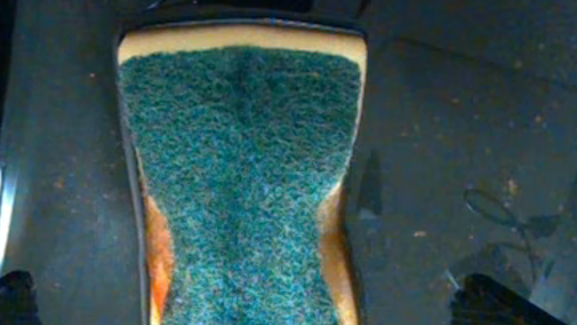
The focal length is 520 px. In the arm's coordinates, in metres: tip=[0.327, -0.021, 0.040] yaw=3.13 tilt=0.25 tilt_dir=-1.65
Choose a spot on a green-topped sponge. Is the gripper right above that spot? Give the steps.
Green-topped sponge: pixel (240, 92)
Spot straight below the gripper: (241, 260)
Gap right in the image ≈ 0.000 m
Gap up in the image ≈ 0.036 m
Image right, in the arm's axes = (cos(yaw), sin(yaw)) = (cos(3.13), sin(3.13)) = (-1.000, 0.012)
Image up, in the arm's axes = (-sin(yaw), cos(yaw)) = (-0.012, -1.000)
Move = gap right * image right + gap up * image up = 0.000 * (-1.000, 0.012) + 0.036 * (-0.012, -1.000) = (0.000, -0.036) m
New position = tip + move = (0.327, -0.021) + (0.000, -0.036) = (0.327, -0.057) m
Length of the move = sqrt(0.000^2 + (-0.036)^2) = 0.036 m
Lined up (within 0.02 m)? 0.036 >= 0.02, so no
